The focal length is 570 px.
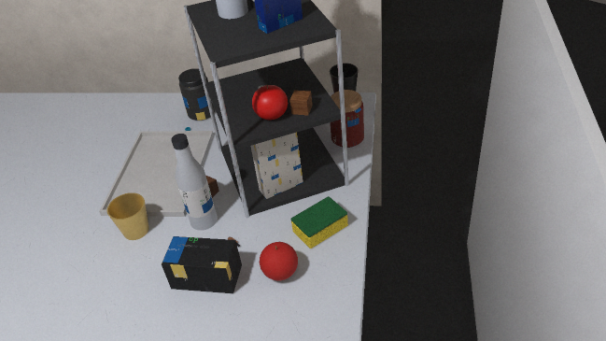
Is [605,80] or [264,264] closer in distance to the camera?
[264,264]

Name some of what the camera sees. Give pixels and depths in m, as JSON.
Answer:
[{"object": "bottle", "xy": [193, 186], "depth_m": 1.143}, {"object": "cup", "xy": [127, 208], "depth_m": 1.238}, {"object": "box", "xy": [277, 164], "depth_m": 1.219}, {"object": "sponge", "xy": [319, 221], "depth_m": 1.158}]

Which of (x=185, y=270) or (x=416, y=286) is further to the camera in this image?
(x=416, y=286)

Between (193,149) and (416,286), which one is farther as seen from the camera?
(416,286)

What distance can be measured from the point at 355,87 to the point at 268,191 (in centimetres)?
41.5

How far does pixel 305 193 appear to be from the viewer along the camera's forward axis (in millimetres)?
1264

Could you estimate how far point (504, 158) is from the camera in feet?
4.253

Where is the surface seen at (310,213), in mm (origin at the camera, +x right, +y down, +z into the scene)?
(15, 89, 1178)

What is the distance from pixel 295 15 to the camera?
1.064 meters

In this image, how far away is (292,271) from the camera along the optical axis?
3.549 feet

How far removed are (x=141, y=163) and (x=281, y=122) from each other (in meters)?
0.448

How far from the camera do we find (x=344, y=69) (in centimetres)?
150.9

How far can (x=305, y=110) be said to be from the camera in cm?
115.7

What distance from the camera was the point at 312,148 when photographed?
138.0 cm

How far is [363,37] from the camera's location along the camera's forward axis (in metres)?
1.643

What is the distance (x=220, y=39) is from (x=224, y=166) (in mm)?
406

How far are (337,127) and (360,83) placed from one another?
44.5 cm

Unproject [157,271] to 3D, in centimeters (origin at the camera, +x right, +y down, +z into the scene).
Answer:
(-29.5, 20.4, 115.4)
